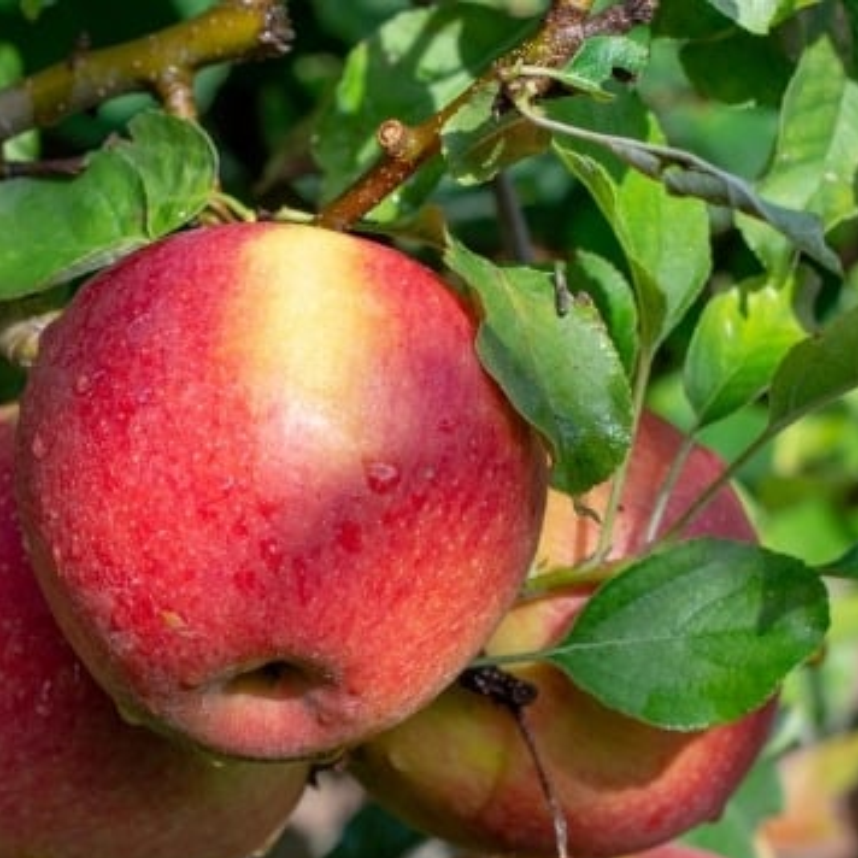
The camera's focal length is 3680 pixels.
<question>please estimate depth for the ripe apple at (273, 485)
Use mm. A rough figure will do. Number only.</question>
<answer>522</answer>
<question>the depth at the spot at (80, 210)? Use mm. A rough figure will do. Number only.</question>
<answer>585</answer>
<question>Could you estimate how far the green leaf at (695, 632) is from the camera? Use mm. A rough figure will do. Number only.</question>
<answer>576</answer>
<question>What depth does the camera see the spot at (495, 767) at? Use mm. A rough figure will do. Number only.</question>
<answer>600</answer>
